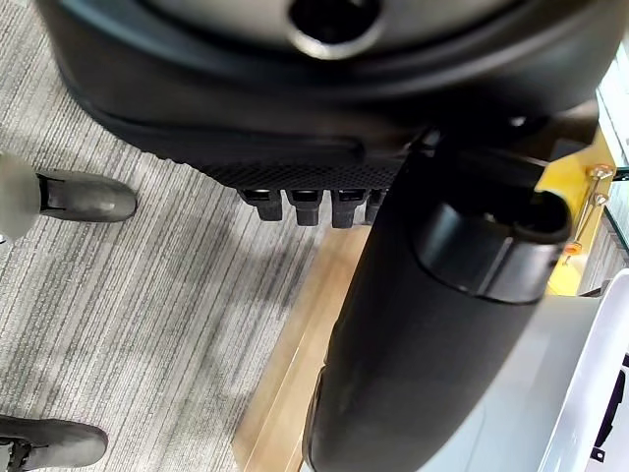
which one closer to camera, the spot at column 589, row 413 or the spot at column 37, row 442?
That's the spot at column 589, row 413.
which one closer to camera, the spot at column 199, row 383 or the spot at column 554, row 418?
That's the spot at column 554, row 418.
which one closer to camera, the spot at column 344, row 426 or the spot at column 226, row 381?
That's the spot at column 344, row 426.
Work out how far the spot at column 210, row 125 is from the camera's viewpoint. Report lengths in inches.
Around 2.3 in.
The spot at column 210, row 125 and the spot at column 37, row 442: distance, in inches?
~24.4 in
